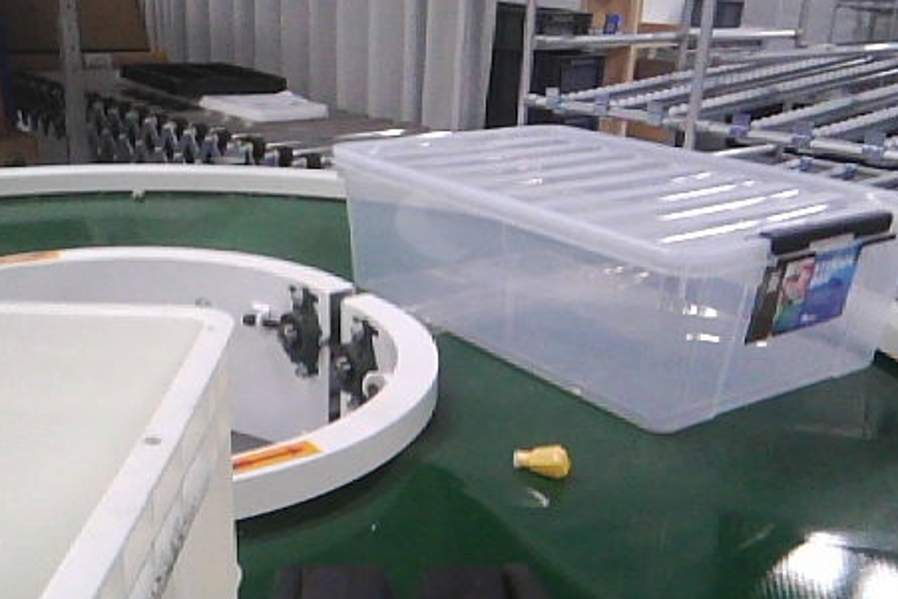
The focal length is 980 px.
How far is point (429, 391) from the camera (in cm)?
86.5
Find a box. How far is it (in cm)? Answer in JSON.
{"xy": [636, 271], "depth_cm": 83.6}
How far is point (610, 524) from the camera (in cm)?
72.4
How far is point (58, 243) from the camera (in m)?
1.469
